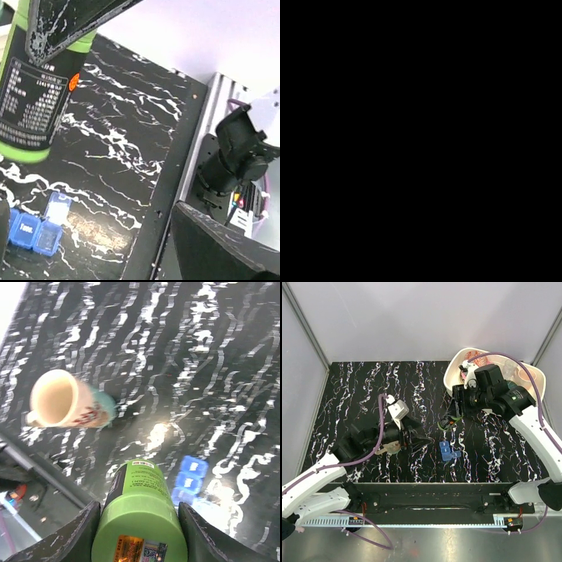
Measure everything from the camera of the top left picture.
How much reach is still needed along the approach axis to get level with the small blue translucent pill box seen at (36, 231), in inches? I'd say 4.7 inches.
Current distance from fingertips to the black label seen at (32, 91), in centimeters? 8.9 centimeters in a straight line.
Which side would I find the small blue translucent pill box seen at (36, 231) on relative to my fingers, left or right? Left, I think.
